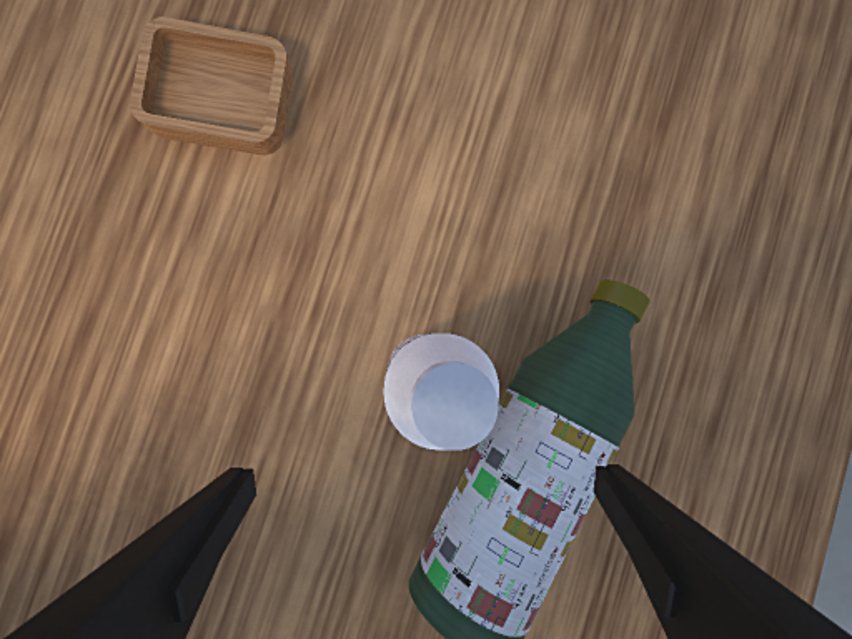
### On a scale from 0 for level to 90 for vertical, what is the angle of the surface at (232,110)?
Roughly 0 deg

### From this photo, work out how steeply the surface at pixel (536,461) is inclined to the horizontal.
Roughly 24 deg

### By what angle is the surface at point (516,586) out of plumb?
Roughly 82 deg

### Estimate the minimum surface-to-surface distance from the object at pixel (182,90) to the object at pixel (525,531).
Roughly 8.0 inches

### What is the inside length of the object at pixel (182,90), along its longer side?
Roughly 2.8 inches

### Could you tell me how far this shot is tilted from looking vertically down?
Roughly 5 deg

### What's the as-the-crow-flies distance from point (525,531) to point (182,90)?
Roughly 12.8 inches

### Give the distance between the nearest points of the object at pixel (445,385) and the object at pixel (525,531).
Roughly 0.7 inches

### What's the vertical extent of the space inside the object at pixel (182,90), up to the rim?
Roughly 0.5 inches

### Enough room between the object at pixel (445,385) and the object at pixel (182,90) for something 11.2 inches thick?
No

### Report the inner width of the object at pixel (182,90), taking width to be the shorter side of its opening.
Roughly 2.1 inches

